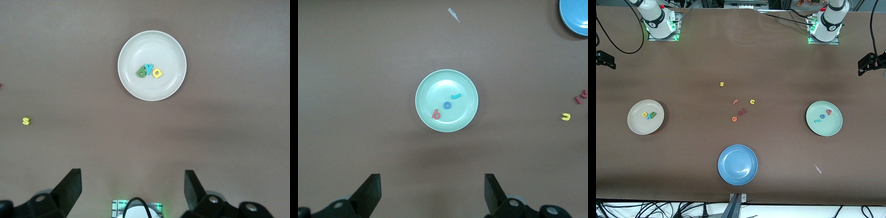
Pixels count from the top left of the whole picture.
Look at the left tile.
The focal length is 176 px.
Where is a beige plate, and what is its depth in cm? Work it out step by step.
Location: (168, 47)
Opposite edges: (152, 30), (152, 101)
Size in the image = 101 - 30 = 71 px
Real size ≈ 19.9 cm
Depth = focal length · real size / size in the image = 176 · 19.9 / 71 = 49.3 cm
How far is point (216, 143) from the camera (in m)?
0.598
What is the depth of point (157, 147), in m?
0.605
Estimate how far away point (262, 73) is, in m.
0.530
